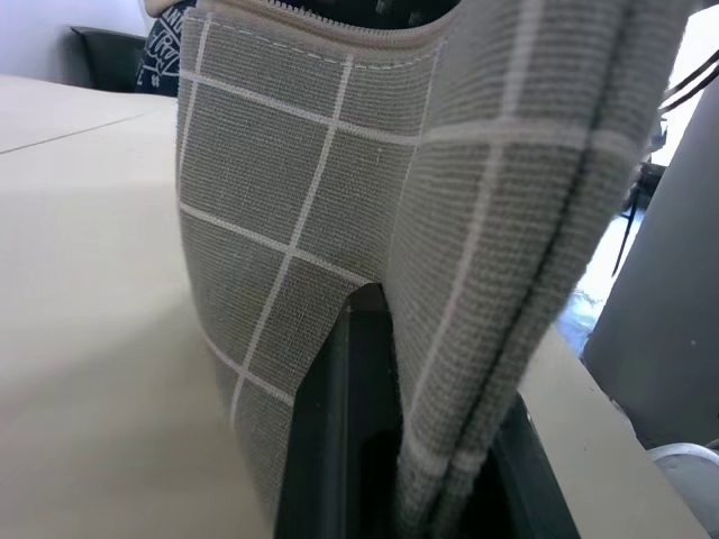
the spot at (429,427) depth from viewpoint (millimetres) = 55
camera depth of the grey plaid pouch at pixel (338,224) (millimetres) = 99
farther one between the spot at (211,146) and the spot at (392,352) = spot at (211,146)
